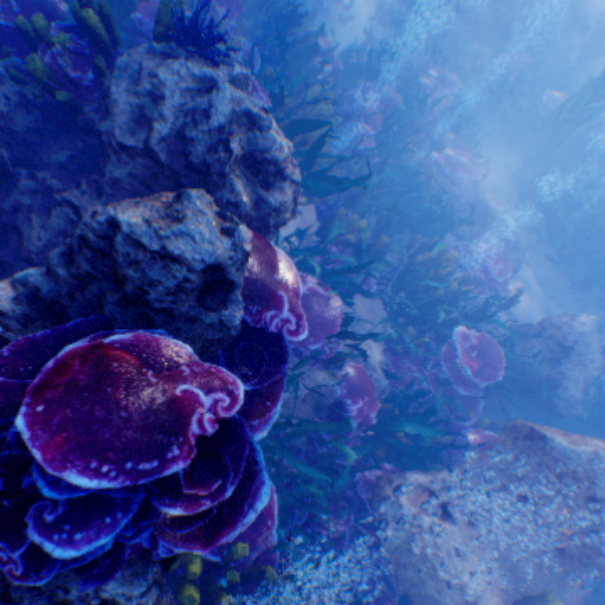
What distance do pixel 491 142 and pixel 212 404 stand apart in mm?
14651

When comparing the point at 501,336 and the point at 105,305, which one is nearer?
the point at 105,305

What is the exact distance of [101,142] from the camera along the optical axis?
4831mm

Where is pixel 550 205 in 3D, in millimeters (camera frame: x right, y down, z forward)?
(5838, -2218, 13934)

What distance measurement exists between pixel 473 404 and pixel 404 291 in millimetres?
2246

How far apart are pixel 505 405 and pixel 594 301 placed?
5.38 meters

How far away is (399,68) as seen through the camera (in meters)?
14.5

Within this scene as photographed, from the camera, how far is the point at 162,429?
94.0 inches

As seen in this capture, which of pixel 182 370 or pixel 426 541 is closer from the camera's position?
pixel 182 370

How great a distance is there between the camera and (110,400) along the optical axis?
2366mm

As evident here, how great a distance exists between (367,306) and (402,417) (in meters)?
2.08

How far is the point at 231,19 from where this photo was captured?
25.7 ft

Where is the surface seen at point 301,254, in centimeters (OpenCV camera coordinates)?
(-6, -59, 723)

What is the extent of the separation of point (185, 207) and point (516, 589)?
6175mm

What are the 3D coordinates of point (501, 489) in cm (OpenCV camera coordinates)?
(236, 229, 656)

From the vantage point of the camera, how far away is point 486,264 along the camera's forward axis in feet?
35.8

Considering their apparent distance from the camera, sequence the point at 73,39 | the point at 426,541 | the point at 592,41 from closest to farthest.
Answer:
the point at 73,39 < the point at 426,541 < the point at 592,41

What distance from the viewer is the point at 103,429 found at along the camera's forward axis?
2246 millimetres

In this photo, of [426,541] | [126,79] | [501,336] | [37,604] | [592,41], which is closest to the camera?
[37,604]

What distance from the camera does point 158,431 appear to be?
2.37 meters

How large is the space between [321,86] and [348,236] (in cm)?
258

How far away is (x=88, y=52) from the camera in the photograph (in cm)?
495

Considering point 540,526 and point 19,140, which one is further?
point 540,526
